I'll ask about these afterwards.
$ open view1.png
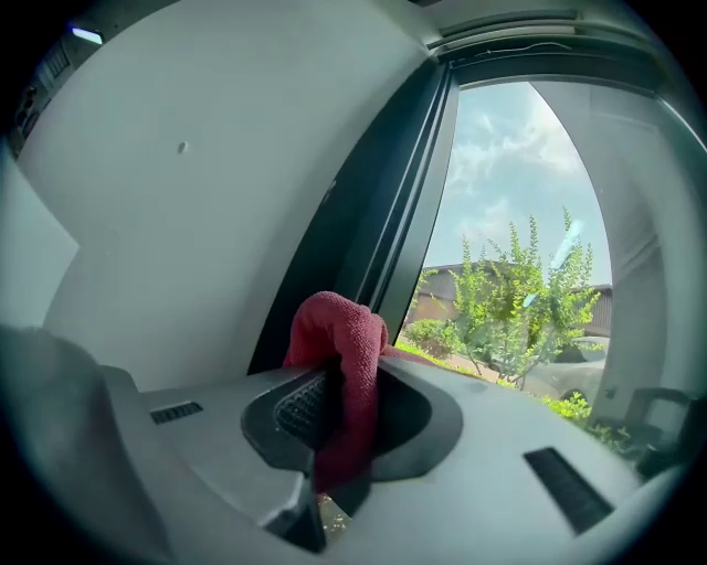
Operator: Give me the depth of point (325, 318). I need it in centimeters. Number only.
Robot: 9.7
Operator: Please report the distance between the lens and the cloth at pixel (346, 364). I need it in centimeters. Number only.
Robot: 8.0
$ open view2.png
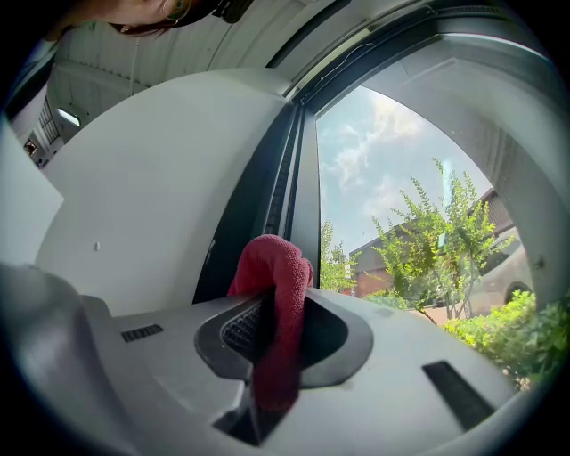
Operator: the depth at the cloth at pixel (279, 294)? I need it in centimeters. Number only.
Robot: 8.5
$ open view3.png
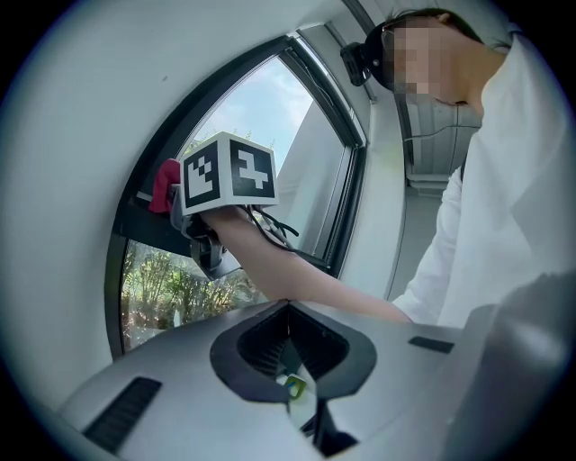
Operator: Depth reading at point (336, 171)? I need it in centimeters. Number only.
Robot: 75.0
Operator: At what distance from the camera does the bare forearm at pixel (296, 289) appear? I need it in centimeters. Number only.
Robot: 12.2
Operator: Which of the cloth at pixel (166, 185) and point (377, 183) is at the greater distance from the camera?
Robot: point (377, 183)
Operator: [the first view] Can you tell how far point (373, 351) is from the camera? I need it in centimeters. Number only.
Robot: 8.3
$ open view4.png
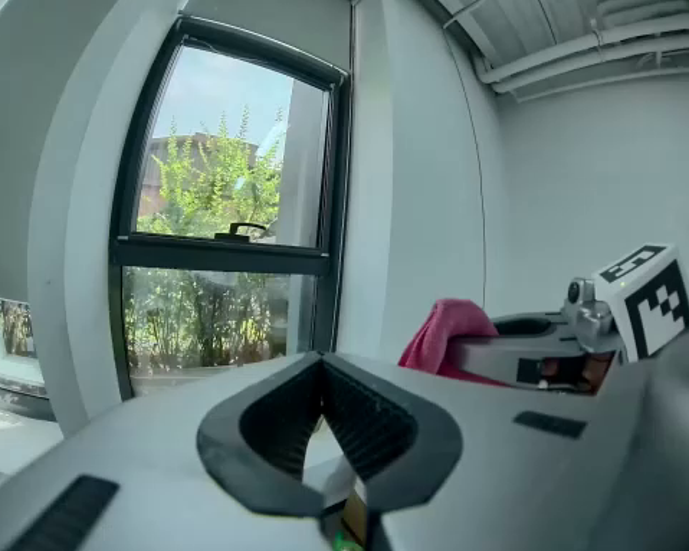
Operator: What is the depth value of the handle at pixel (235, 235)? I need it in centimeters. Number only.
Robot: 65.8
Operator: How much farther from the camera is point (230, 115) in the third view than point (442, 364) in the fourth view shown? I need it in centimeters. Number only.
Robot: 13.8
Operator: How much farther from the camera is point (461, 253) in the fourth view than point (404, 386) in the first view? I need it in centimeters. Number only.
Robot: 85.2
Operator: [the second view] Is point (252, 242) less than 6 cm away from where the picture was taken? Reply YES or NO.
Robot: NO
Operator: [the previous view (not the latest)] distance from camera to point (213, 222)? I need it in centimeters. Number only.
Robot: 14.2
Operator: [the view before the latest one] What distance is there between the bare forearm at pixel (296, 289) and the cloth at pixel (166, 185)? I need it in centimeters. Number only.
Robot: 24.0
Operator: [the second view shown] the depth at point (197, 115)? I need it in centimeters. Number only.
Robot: 16.0
